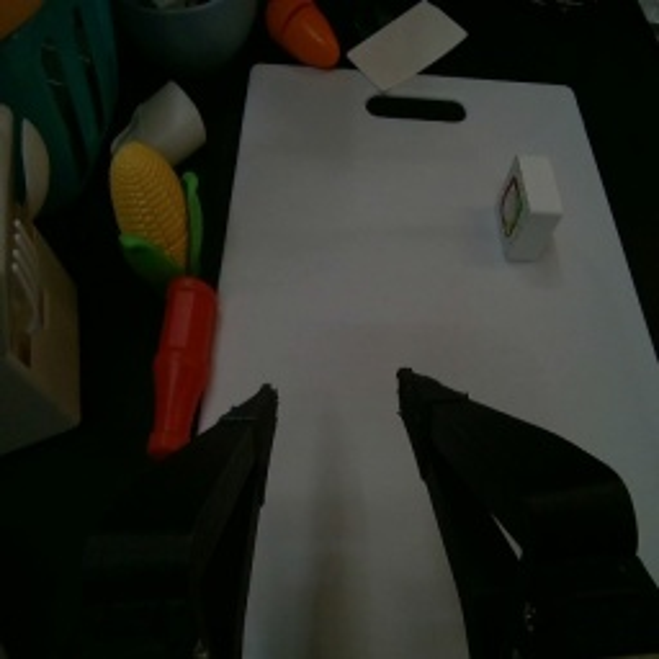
Question: For this image, determine the depth of the spot at pixel (55, 284).
Answer: 8.3 inches.

Question: Straight-line distance, the white cutting board at (387, 287) to the spot at pixel (397, 554)?
Answer: 4.6 inches.

Question: Which one is more distant from the lens: the spot at pixel (397, 554) or the white cutting board at (387, 287)?
Answer: The white cutting board at (387, 287).

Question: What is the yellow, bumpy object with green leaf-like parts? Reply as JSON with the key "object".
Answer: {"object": "toy corn cob"}

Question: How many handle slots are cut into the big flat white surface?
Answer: Just one

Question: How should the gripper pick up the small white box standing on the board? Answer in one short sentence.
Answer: Close the jaws gently on two opposite sides of the box and lift it straight up.

Question: Along the viewing direction, how far away is the spot at pixel (166, 359)?
Answer: 8.0 inches.

